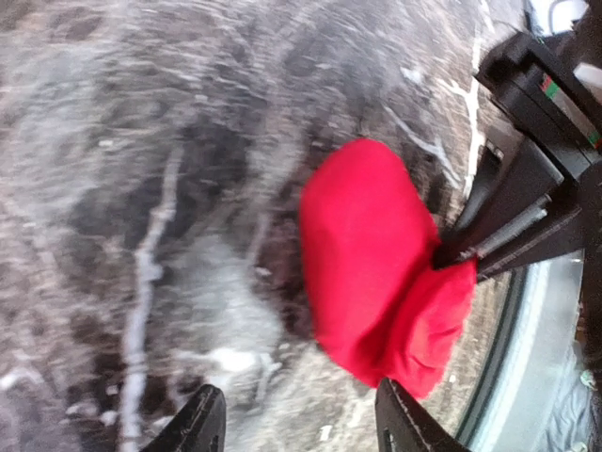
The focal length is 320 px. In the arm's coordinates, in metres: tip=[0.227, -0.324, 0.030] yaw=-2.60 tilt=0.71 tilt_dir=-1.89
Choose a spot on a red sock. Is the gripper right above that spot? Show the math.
Red sock: pixel (389, 314)
Going straight down, the gripper lands at: (269, 375)
Offset right in the image ≈ 0.051 m
Offset up in the image ≈ 0.016 m
Image right, in the arm's axes = (cos(yaw), sin(yaw)) = (cos(-2.60), sin(-2.60)) = (-0.857, -0.516)
Image up, in the arm's axes = (-sin(yaw), cos(yaw)) = (0.516, -0.857)
Move = offset right × image right + offset up × image up = 0.051 × (-0.857, -0.516) + 0.016 × (0.516, -0.857) = (-0.035, -0.040) m
Goal = tip + move = (0.227, -0.324) + (-0.035, -0.040) = (0.192, -0.364) m
Distance to move = √((-0.035)² + (-0.040)²) = 0.053 m
Lined up (within 0.02 m)? 0.053 ≥ 0.02, so no
